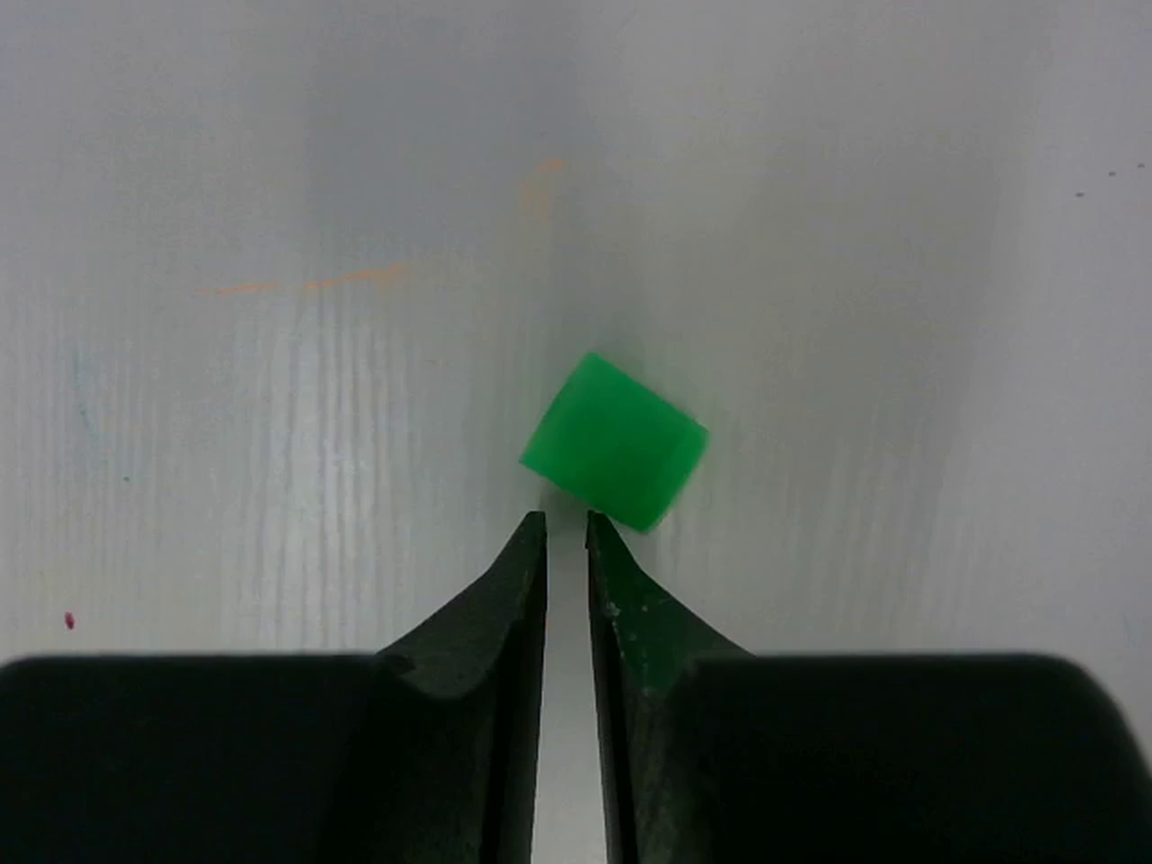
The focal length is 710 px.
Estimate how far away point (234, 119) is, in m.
0.139
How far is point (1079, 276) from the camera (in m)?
0.149
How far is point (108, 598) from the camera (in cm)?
15.3
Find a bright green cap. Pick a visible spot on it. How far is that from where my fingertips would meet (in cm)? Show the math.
Where the fingertips would meet: pixel (563, 532), depth ≈ 14.9 cm
Bright green cap: pixel (609, 441), depth ≈ 15.0 cm
Ahead = object depth - fingertip depth = 15.0 - 14.9 = 0.1 cm
Right of the fingertips ≈ 1.0 cm
Down from the fingertips ≈ -1.9 cm
Total distance = √(ahead² + right² + down²) = √(0.1² + 1.0² + (-1.9)²) = 2.1 cm
